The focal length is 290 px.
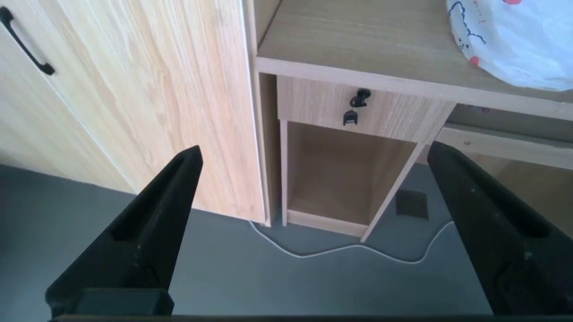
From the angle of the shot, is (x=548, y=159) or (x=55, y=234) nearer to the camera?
(x=548, y=159)

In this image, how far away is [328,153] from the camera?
1036mm

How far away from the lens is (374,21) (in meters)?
0.51

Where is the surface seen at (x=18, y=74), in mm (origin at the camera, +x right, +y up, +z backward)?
(-531, 191, -587)

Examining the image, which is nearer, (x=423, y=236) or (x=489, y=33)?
(x=489, y=33)

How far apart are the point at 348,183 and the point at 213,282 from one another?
0.52 m

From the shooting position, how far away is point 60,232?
3.208 feet

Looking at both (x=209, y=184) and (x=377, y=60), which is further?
(x=209, y=184)

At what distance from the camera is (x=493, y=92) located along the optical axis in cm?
41.2

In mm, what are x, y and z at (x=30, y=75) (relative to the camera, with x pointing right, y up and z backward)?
(-501, 188, -580)

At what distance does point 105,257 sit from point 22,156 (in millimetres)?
1126

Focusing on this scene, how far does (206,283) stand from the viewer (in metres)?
0.90

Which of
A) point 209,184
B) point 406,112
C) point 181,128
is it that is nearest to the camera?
point 406,112

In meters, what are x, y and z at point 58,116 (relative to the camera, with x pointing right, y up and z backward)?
(-0.521, 0.124, -0.678)

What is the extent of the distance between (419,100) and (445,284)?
72.5cm

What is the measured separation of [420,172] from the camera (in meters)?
1.17

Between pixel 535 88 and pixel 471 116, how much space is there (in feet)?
0.33

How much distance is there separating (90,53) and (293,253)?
0.75m

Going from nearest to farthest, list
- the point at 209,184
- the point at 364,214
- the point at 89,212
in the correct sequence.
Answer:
the point at 209,184 → the point at 364,214 → the point at 89,212

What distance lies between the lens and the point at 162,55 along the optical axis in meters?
0.48

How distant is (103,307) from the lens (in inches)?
2.55

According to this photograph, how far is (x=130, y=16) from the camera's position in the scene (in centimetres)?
43.1

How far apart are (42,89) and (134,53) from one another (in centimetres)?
28.5
